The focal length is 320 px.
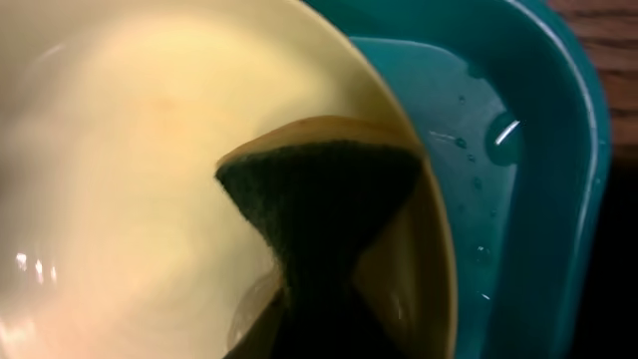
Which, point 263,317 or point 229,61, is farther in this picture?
point 229,61

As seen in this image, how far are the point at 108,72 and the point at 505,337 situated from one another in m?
0.154

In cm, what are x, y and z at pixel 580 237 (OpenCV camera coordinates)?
(6.2, 1.4, 7.5)

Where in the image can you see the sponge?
[319, 199]

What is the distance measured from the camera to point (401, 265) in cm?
9.8

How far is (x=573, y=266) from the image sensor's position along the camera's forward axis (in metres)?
0.076

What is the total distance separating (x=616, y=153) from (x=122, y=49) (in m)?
0.157

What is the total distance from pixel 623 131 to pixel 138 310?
16.4cm

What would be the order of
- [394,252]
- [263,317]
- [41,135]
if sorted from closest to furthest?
[263,317] < [394,252] < [41,135]

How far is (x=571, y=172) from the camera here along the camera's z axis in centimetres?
7.8

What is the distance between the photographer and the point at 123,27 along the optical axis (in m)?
0.109

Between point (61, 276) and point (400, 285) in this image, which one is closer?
point (400, 285)

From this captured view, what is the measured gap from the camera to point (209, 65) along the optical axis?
107 mm

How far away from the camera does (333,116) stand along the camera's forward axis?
98mm

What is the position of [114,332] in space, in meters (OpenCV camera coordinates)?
(-0.074, 0.057, 0.118)

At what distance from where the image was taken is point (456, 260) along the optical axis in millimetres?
97

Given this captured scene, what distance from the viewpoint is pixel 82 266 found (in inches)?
4.78

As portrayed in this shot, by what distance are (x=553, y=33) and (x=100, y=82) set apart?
0.139m
